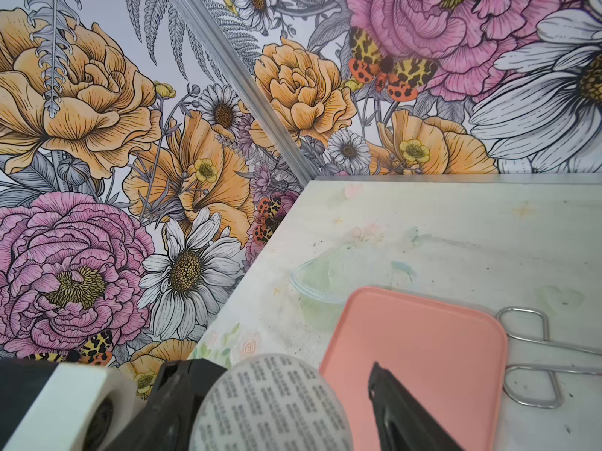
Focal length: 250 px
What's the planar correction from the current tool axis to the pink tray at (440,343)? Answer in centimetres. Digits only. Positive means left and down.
(-22, 19)
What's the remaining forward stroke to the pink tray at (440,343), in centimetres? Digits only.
19
